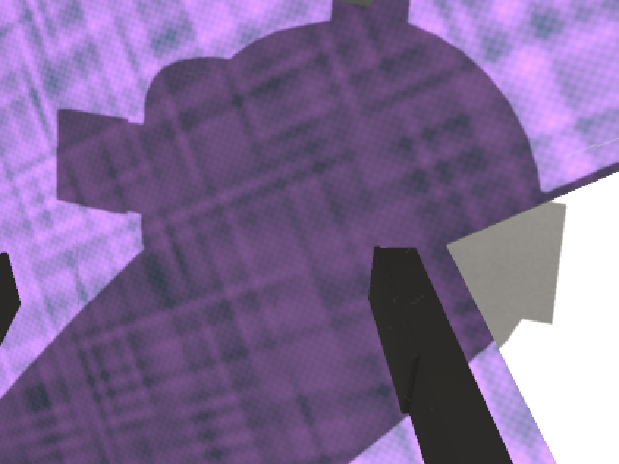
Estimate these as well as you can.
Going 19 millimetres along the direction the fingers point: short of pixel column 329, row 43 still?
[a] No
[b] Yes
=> b
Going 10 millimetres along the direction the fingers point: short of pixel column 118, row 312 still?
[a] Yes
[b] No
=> a
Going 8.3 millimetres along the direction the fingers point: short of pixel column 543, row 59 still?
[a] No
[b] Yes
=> b
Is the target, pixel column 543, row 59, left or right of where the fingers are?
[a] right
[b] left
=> a
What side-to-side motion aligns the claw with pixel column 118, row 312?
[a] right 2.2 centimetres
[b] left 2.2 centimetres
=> b
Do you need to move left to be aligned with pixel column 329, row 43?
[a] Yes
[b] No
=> b
